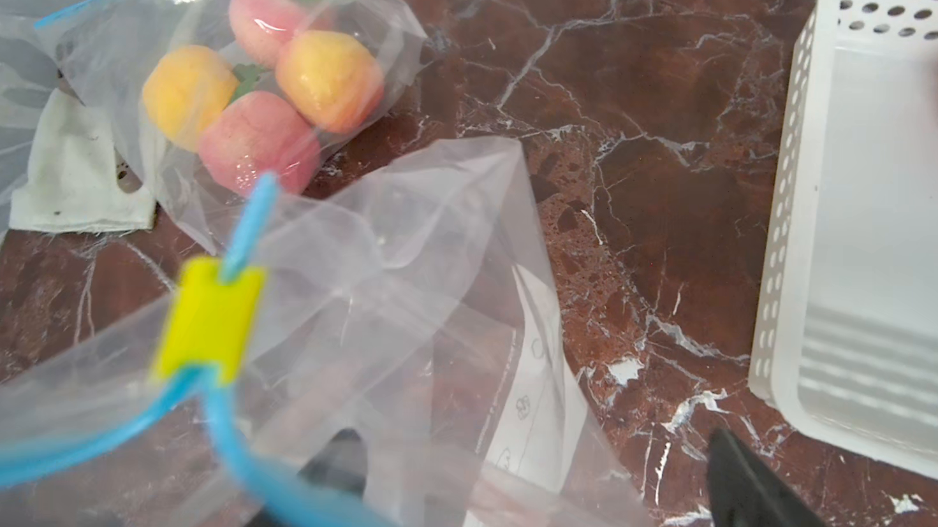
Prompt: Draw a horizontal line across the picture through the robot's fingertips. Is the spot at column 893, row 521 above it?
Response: No

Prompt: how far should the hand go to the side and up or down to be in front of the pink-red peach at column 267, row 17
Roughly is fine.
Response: Left: 0.20 m, up: 0.06 m

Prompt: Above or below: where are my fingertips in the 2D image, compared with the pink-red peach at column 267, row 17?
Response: Below

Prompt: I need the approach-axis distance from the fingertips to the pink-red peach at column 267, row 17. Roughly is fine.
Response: 0.28 m

